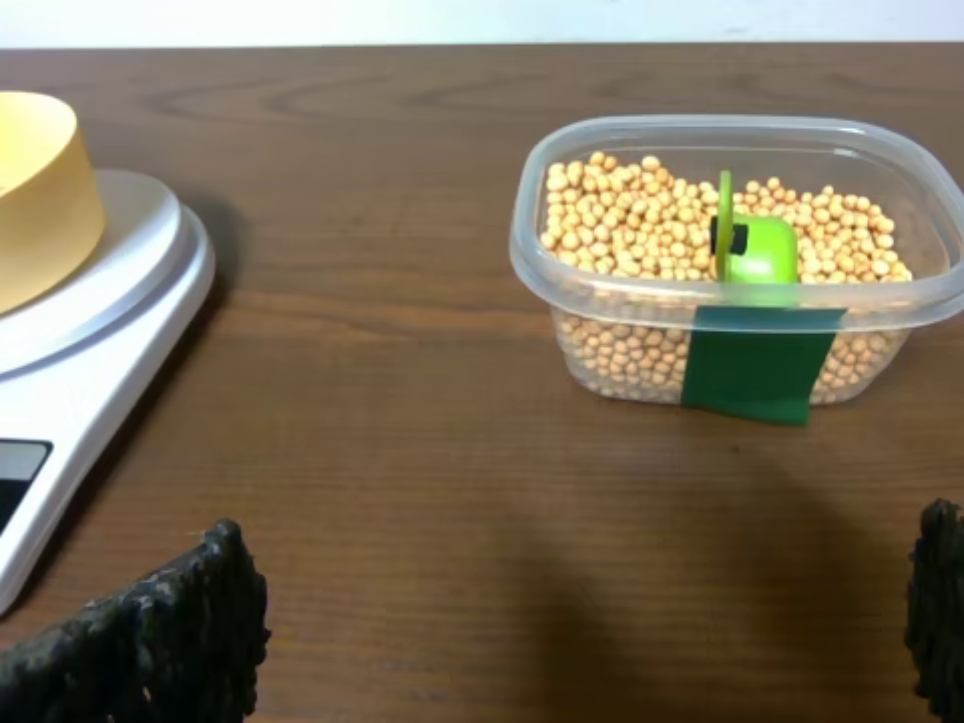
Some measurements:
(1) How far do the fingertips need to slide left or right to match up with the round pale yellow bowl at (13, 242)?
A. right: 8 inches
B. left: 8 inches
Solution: B
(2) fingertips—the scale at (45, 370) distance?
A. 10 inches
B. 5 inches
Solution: A
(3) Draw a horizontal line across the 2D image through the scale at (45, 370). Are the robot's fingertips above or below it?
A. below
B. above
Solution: A
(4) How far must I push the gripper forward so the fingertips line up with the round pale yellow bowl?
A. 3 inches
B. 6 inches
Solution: B
